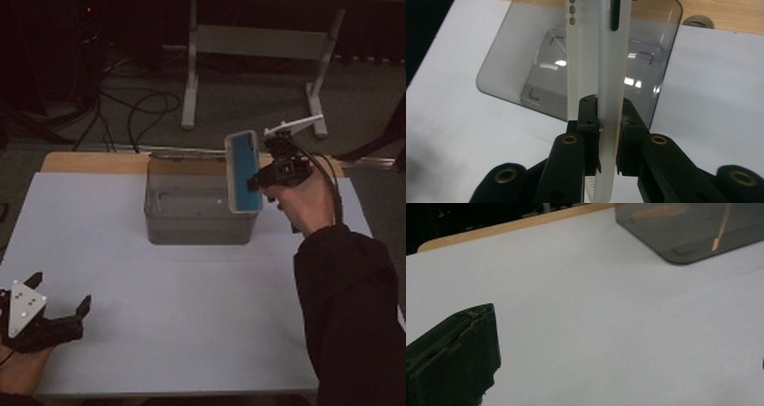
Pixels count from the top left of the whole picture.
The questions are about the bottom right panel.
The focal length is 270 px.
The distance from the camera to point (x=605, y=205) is 0.458 m.
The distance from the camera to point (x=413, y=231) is 1.231 m.
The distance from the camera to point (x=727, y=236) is 0.282 m.
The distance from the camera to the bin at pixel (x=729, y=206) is 0.259 m.
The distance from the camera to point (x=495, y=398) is 0.194 m.
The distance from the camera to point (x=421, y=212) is 1.209 m.
